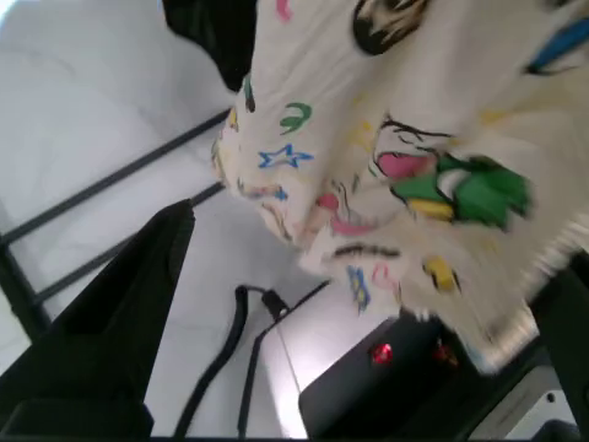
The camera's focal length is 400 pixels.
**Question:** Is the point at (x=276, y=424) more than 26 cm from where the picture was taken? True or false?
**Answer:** True.

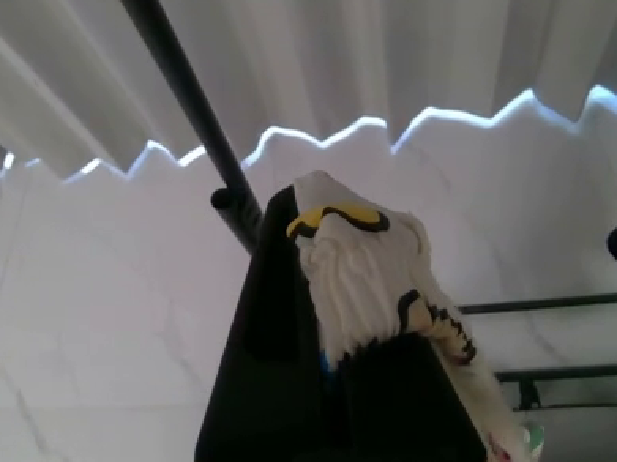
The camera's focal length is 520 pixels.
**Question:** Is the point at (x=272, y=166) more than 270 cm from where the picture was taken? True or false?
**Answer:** False.

